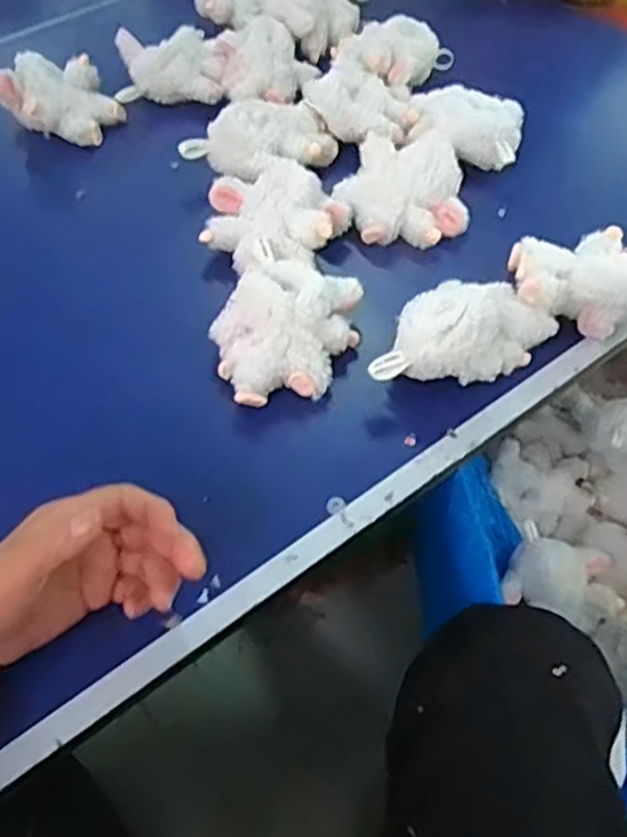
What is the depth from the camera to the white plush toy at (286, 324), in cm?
54.9
